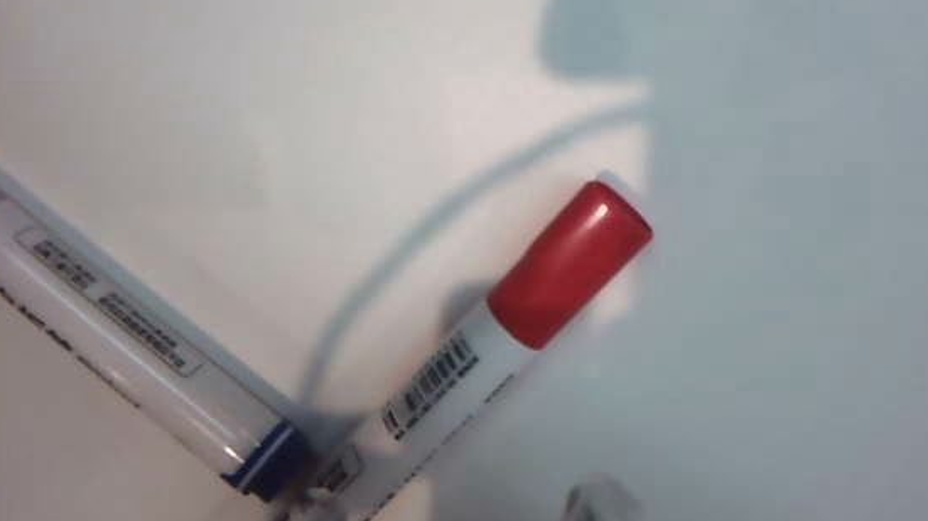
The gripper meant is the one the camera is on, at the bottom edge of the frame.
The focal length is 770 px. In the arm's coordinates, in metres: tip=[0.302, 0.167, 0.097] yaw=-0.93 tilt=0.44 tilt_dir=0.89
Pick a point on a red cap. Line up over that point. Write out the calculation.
Red cap: at (596, 231)
Spot straight below the gripper: (513, 370)
Gap right in the image ≈ 0.015 m
Gap up in the image ≈ 0.026 m
Image right, in the arm's axes = (cos(yaw), sin(yaw)) = (cos(-0.93), sin(-0.93)) = (0.598, -0.802)
Image up, in the arm's axes = (-sin(yaw), cos(yaw)) = (0.802, 0.598)
Move = gap right × image right + gap up × image up = 0.015 × (0.598, -0.802) + 0.026 × (0.802, 0.598) = (0.030, 0.004) m
New position = tip + move = (0.302, 0.167) + (0.030, 0.004) = (0.332, 0.171) m
Length of the move = √(0.030² + 0.004²) = 0.030 m
Already lined up (within 0.02 m)? 0.030 ≥ 0.02, so no
